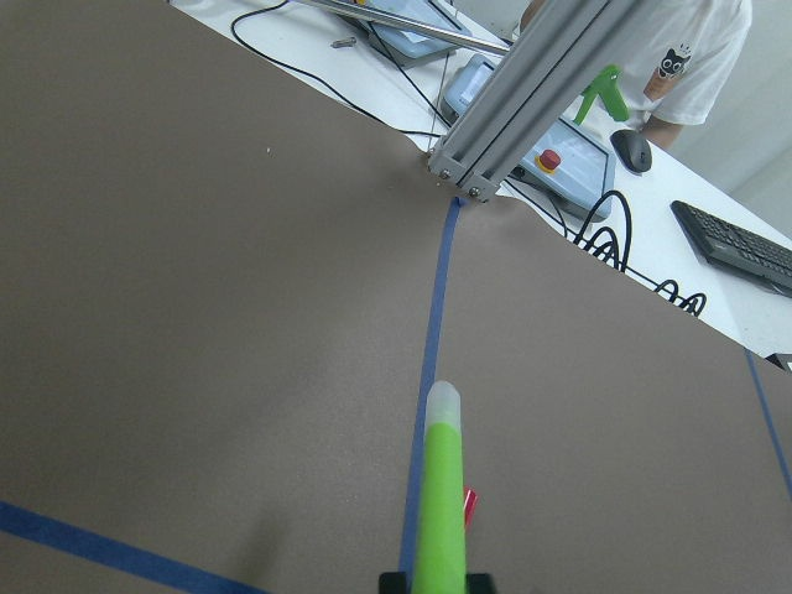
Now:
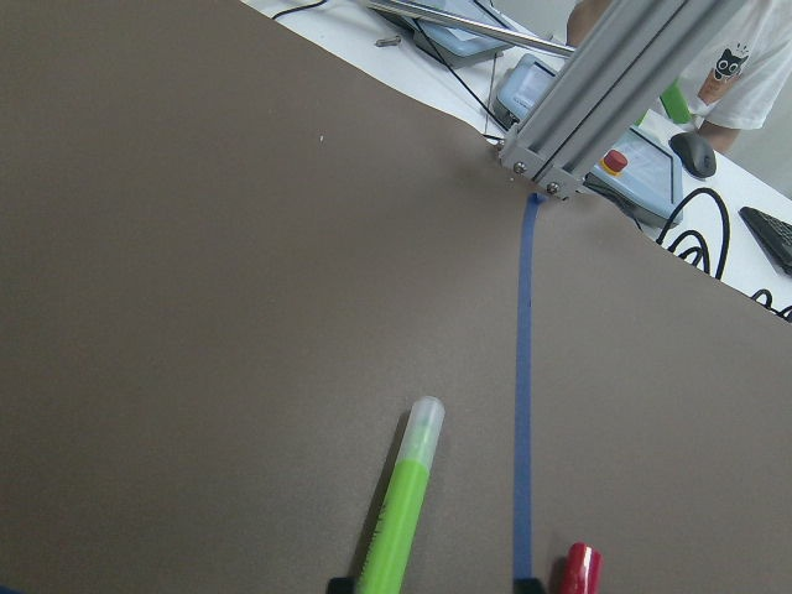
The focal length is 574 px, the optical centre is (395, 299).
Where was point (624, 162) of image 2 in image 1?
[557, 161]
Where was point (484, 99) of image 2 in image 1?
[433, 99]
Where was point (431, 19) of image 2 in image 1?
[384, 22]
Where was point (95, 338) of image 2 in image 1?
[74, 323]
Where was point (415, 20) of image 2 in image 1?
[369, 23]
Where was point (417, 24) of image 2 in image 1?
[371, 26]
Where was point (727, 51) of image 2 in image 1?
[671, 51]
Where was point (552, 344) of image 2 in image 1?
[459, 328]
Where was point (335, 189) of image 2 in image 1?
[277, 196]
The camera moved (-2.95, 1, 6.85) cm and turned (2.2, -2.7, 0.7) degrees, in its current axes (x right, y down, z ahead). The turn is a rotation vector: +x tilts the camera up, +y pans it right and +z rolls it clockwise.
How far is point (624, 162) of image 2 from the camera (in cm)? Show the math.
Same point in image 1: (557, 161)
Lens distortion: small
Without the rotation = (557, 161) rotated by (-2.2, 2.7, -0.7) degrees = (584, 180)
Disparity in x = 584 - 624 = -40 px
Pixels from centre = 584 - 395 = 189 px
Depth = (focal length * move right - pixels from centre * move ahead) / disparity = (574 * (-2.95) - 189 * 6.85) / (-40) = (-1693.3 - 1294.65) / (-40) = -2987.95 / (-40) = 74.7 cm
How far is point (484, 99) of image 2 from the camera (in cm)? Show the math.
Same point in image 1: (433, 99)
Lens distortion: small
Without the rotation = (433, 99) rotated by (-2.2, 2.7, -0.7) degrees = (457, 122)
Disparity in x = 457 - 484 = -27 px
Pixels from centre = 457 - 395 = 62 px
Depth = (focal length * move right - pixels from centre * move ahead) / disparity = (574 * (-2.95) - 62 * 6.85) / (-27) = (-1693.3 - 424.7) / (-27) = -2118 / (-27) = 78.4 cm
